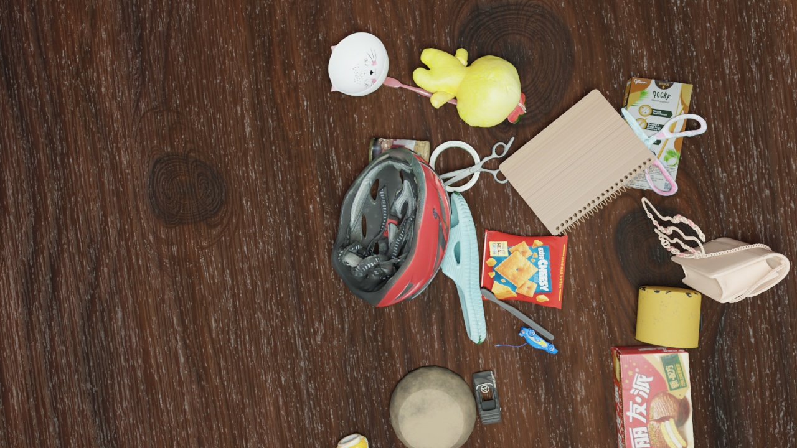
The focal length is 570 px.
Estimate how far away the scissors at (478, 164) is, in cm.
102.4
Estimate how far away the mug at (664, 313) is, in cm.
97.6
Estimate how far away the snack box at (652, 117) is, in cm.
99.9
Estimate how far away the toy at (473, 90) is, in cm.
100.5
